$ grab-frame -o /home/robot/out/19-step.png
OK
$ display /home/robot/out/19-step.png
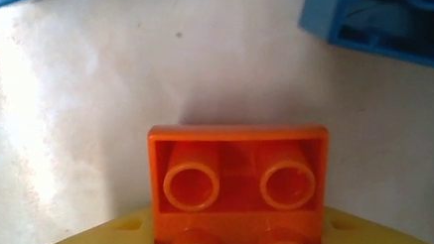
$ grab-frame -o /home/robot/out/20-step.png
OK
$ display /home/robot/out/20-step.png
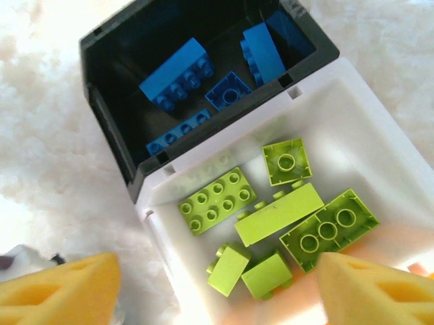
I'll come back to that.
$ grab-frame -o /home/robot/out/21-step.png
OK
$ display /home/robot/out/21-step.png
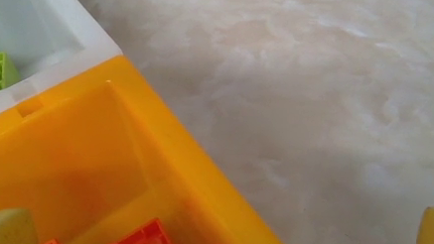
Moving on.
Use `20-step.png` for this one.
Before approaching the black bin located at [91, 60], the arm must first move 10.0 cm to the left and 5.6 cm up.
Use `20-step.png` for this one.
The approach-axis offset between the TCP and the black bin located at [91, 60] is 15.8 cm.
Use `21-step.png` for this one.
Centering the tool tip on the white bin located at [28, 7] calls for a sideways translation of 11.1 cm to the left.
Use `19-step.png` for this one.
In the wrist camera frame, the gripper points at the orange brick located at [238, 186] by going up.
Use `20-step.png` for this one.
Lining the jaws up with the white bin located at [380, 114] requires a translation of 9.0 cm to the right and 3.4 cm up.
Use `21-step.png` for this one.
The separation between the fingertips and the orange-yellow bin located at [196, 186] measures 1.6 cm.
